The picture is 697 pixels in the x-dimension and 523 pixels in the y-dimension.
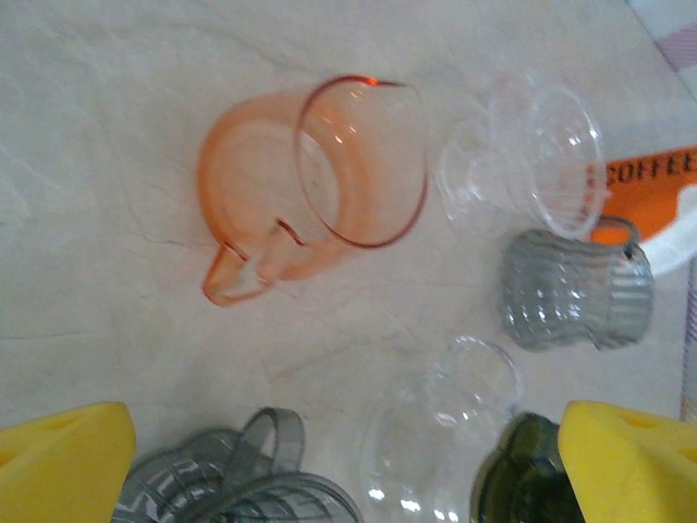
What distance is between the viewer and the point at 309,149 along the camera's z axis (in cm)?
26.7

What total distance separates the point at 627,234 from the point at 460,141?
163 mm

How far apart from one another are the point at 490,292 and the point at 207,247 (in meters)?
0.249

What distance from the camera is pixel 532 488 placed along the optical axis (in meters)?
0.214

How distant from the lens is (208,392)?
0.228m

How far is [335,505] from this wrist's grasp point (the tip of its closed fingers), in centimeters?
10.9

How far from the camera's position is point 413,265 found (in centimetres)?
31.8

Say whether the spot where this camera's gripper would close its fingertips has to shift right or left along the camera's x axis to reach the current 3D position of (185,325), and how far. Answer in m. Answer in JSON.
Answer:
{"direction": "left", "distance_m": 0.082}

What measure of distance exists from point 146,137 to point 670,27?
28.13 inches

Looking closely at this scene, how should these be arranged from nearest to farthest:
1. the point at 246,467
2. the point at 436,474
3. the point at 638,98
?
the point at 246,467, the point at 436,474, the point at 638,98

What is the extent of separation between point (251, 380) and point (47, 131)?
15.8 centimetres

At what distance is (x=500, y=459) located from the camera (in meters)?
0.212

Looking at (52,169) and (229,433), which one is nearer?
(52,169)

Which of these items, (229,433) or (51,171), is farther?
(229,433)

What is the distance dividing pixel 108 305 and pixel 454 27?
0.334 meters

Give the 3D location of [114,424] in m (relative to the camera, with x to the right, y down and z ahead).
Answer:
(-0.046, 0.033, 0.086)

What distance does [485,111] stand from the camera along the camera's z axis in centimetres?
37.5

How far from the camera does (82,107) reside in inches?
7.76

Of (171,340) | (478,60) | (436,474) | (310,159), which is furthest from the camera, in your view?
(478,60)

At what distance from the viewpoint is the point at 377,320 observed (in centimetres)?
29.7

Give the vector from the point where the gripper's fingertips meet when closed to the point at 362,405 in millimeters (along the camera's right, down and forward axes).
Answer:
(13, 61, 194)

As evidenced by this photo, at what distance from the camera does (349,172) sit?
281 mm

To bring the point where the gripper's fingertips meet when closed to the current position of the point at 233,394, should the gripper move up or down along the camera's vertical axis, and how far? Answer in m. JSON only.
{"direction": "down", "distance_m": 0.038}

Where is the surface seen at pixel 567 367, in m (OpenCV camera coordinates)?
(0.236, 0.110, 0.444)

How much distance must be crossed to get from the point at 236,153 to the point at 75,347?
0.416 ft

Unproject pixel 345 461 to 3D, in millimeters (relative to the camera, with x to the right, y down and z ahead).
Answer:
(2, 130, 278)
